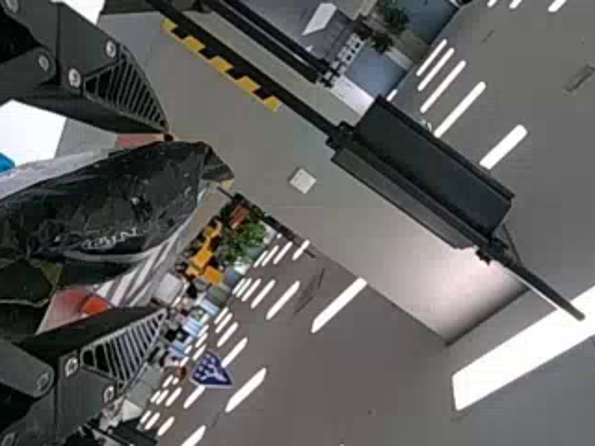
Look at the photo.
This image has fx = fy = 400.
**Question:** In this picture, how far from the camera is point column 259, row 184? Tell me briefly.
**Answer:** Along the camera's viewing axis, point column 259, row 184 is 2.686 meters out.

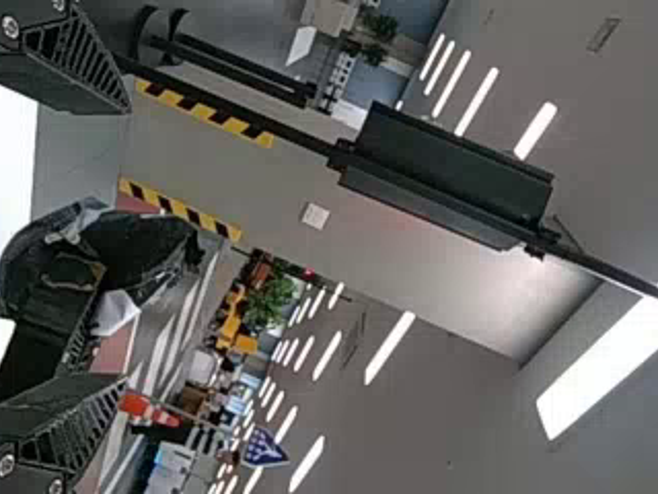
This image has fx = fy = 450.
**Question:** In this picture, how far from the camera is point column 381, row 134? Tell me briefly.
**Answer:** Along the camera's viewing axis, point column 381, row 134 is 1.563 meters out.

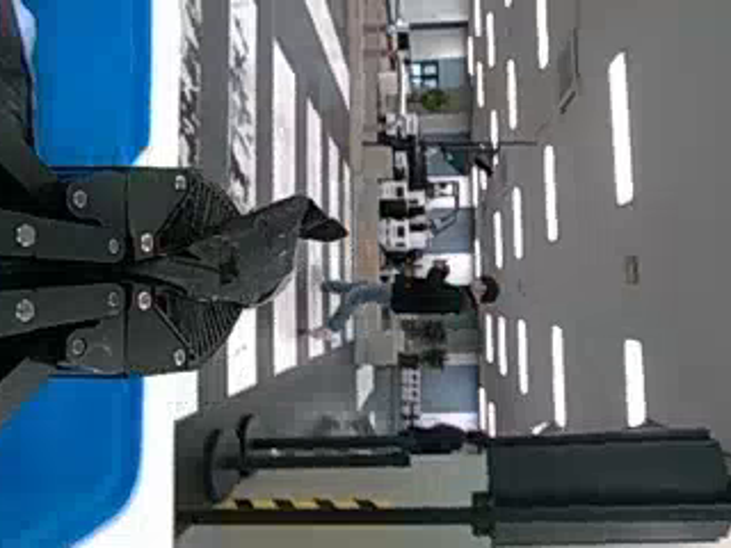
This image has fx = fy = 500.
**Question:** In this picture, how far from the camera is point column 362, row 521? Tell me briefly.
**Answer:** Along the camera's viewing axis, point column 362, row 521 is 1.439 meters out.

